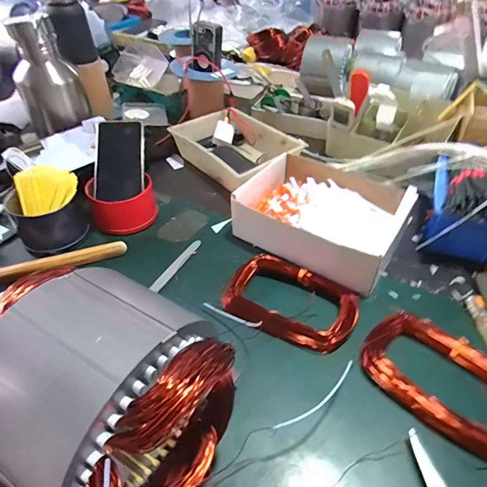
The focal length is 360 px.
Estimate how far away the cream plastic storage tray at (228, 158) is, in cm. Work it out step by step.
Opposite edges: (168, 128), (305, 146)
True span ≈ 29.2 cm
Span in pixels = √((305 - 168)² + (146 - 128)²) = 138 px
Distance from the camera = focal length × true span / span in pixels = 360 × 29.2 / 138 = 76.2 cm
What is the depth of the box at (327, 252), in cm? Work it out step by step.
Opposite edges: (231, 193), (387, 265)
True span ≈ 27.6 cm
Span in pixels = √((387 - 231)² + (265 - 193)²) = 172 px
Distance from the camera = focal length × true span / span in pixels = 360 × 27.6 / 172 = 57.8 cm
